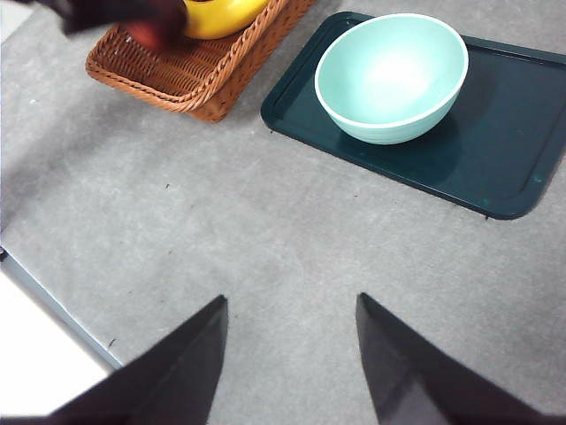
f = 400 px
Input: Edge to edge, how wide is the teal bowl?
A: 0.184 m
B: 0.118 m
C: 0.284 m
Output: B
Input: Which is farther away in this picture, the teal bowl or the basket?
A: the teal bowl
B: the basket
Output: B
